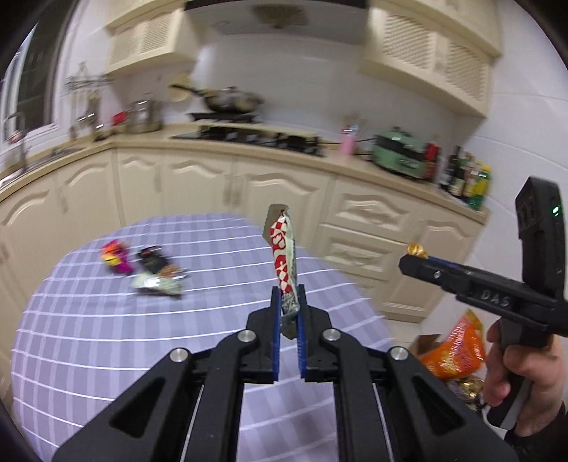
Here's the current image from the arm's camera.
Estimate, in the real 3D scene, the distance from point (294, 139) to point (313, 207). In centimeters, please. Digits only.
41.5
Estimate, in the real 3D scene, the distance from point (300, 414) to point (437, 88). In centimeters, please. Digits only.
132.0
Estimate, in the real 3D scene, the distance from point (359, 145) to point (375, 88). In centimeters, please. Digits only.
40.1
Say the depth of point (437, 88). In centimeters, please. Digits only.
70.7
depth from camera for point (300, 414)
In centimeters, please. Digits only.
15.9
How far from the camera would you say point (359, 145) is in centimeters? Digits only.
121.1
